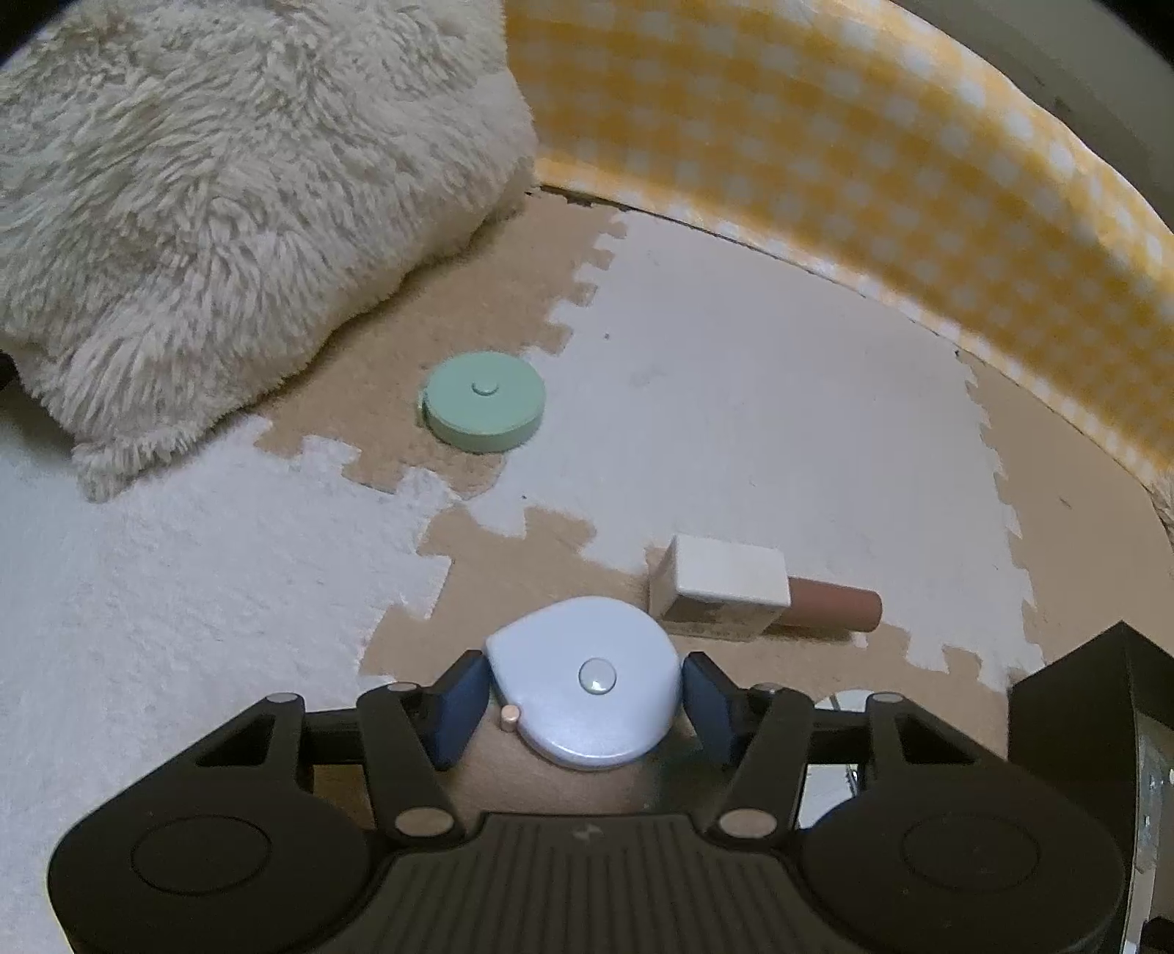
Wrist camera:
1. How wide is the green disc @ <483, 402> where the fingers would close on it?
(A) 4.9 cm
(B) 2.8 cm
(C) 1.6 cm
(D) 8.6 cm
(A) 4.9 cm
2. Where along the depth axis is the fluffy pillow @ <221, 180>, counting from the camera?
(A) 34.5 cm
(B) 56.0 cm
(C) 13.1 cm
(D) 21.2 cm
(C) 13.1 cm
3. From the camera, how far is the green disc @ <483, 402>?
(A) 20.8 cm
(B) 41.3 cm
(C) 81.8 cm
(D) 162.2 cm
(A) 20.8 cm
